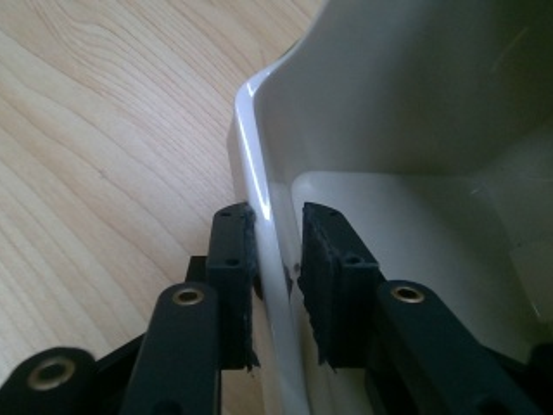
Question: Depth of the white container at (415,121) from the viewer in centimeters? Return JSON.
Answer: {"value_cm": 18.1}

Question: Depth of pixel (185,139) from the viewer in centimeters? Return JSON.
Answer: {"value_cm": 17.9}

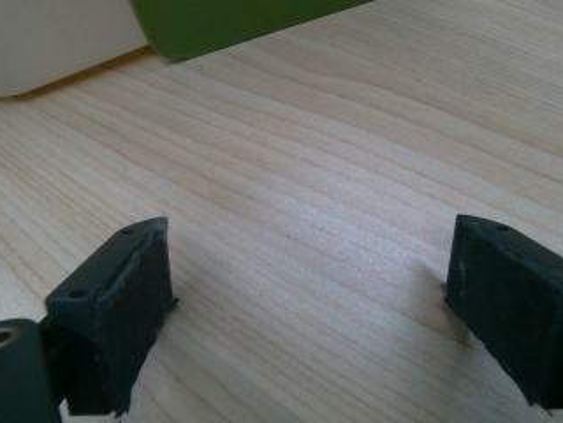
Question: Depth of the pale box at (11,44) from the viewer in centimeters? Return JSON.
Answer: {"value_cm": 12.1}

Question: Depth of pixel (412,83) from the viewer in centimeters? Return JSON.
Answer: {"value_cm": 14.5}

